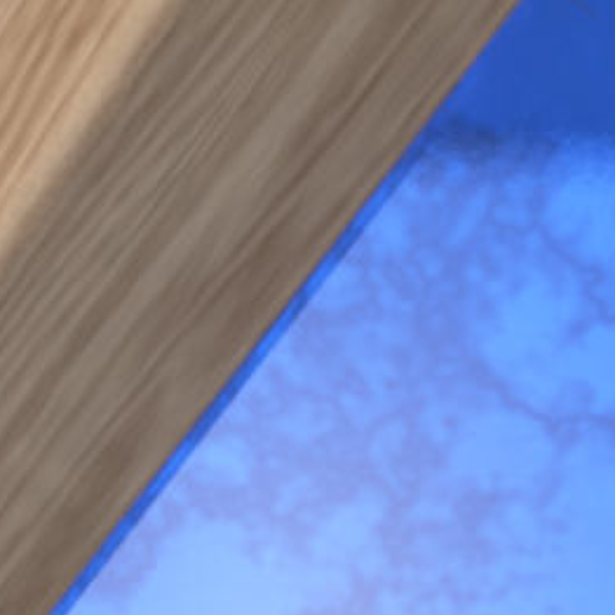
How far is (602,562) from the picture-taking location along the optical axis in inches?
6.41

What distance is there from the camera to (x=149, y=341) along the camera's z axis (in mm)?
1076

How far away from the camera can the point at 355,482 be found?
0.16 m

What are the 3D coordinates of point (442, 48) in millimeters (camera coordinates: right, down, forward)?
(141, -265, 993)

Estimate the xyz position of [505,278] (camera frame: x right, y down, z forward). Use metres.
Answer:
(0.033, -0.005, 0.155)

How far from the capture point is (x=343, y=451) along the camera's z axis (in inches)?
6.42

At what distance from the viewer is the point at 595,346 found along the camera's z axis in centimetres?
15.6

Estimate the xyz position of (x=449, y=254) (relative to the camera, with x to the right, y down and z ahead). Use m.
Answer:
(0.024, -0.009, 0.155)

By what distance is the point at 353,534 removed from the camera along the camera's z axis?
0.17 m

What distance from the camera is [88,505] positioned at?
1.12m

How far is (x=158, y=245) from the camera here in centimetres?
105.5

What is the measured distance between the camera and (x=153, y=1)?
101.0 centimetres
